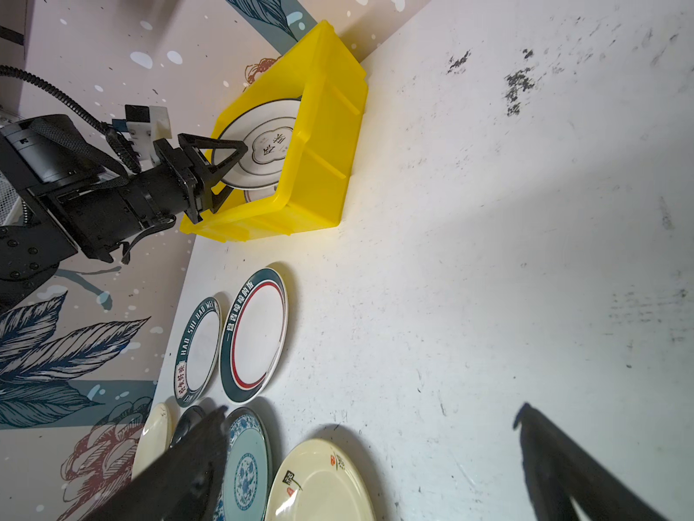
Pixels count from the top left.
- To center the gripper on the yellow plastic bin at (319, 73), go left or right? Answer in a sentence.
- The lateral correction needed for the yellow plastic bin is to the left.
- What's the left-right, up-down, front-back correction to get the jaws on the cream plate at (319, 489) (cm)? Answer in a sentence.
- The end effector reaches the cream plate at (319, 489) with its fingertips after moving 5.1 cm left, 22.8 cm down and 9.6 cm forward.
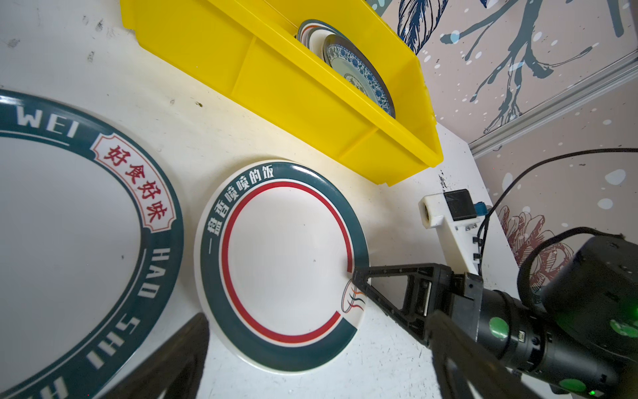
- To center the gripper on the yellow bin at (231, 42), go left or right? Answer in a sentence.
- The lateral correction needed for the yellow bin is to the left.
